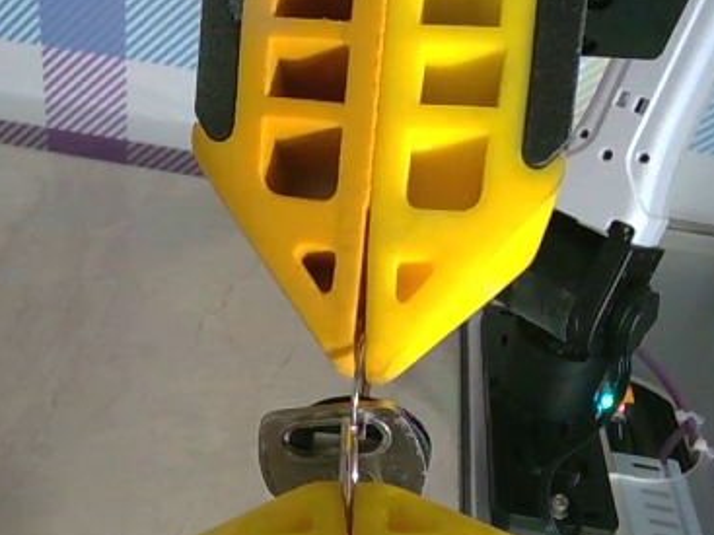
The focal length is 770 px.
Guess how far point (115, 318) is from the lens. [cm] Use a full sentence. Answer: Relative to the camera, point (115, 318) sits at a depth of 52.9 cm.
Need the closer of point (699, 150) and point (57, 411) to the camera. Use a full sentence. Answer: Of point (699, 150) and point (57, 411), the camera is closer to point (57, 411).
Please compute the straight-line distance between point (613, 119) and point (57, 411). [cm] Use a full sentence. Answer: The 3D distance between point (613, 119) and point (57, 411) comes to 35.5 cm.
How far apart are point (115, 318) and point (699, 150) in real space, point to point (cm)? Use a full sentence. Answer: From point (115, 318) to point (699, 150) it is 55.2 cm.
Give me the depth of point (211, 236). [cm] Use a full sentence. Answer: The depth of point (211, 236) is 63.4 cm.
